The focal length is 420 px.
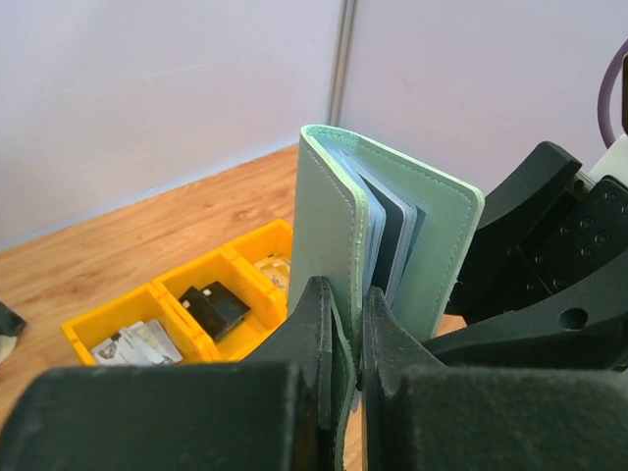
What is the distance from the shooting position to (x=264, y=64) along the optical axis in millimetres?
930

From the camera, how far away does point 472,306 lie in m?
0.212

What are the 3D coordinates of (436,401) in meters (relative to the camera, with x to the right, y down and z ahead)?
(0.010, 0.013, 0.032)

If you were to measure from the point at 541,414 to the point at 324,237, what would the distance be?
0.103 metres

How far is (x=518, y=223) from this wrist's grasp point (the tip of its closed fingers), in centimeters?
8.8

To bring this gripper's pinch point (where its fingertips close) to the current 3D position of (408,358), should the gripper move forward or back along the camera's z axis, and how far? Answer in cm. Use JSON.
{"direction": "back", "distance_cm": 6.6}

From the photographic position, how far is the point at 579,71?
71.1 cm

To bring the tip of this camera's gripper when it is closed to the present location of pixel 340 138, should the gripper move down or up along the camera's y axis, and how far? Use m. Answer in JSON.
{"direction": "up", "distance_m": 0.057}

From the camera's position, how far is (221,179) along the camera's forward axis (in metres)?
0.960

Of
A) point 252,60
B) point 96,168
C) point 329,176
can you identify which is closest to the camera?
point 329,176

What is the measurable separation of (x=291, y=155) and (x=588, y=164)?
0.658m

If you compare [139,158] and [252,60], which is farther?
[252,60]

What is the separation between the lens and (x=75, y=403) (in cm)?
3.4

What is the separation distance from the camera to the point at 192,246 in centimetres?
79.3

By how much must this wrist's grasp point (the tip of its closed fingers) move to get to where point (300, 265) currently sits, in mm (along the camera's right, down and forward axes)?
(-18, -9, 9)

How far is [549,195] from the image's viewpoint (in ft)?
0.573

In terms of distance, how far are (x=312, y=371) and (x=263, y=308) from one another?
1.905 ft

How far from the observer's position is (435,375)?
0.034m

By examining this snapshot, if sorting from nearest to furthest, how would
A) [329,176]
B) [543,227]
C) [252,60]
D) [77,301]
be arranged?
[329,176] < [543,227] < [77,301] < [252,60]

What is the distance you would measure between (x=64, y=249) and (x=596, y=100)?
96.6cm

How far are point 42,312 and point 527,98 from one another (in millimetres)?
913

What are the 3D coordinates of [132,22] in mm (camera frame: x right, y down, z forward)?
(-288, -341, 705)

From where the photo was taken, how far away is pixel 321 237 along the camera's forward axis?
5.30 inches

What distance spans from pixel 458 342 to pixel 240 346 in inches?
20.96

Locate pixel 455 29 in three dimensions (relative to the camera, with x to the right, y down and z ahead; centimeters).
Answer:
(29.0, -42.1, 84.2)

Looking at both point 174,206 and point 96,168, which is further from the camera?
point 174,206
